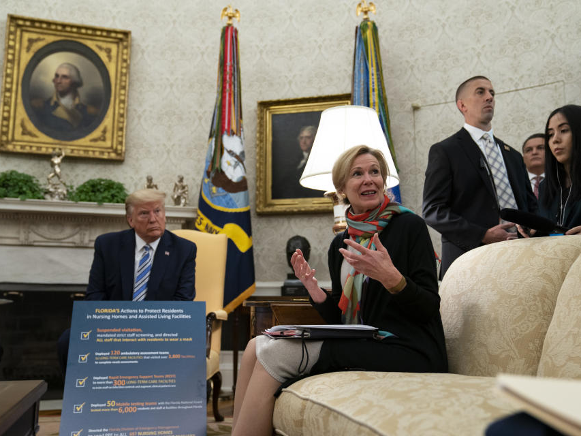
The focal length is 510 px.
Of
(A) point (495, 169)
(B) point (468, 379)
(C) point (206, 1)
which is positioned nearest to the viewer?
(B) point (468, 379)

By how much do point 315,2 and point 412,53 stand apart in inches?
45.0

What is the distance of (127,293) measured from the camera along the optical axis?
10.2 ft

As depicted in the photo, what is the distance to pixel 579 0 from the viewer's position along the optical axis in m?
4.28

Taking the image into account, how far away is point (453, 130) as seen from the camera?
4.56 m

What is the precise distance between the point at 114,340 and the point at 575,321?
1.90m

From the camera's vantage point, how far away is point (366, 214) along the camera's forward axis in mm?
2012

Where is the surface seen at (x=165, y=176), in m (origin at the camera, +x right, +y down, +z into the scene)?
(-1.23, -0.41, 5.01)

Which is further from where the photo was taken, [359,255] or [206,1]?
[206,1]

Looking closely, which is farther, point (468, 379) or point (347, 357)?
point (347, 357)

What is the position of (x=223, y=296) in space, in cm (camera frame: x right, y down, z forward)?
(-55, 65, 423)

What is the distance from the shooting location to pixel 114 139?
4.91 metres

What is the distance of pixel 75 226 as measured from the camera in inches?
181

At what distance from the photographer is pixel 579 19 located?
4.26 metres

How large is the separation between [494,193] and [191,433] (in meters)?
1.85

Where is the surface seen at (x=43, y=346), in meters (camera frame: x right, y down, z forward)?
(-2.17, 1.13, 4.49)

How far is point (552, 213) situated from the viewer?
2.31 meters

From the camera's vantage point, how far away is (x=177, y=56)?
16.9 feet

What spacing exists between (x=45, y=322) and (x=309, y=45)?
11.8 feet

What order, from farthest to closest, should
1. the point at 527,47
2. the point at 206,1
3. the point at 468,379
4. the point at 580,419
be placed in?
the point at 206,1, the point at 527,47, the point at 468,379, the point at 580,419

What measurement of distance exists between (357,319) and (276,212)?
2.95 m

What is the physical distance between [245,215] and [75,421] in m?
2.50

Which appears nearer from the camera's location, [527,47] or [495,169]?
[495,169]
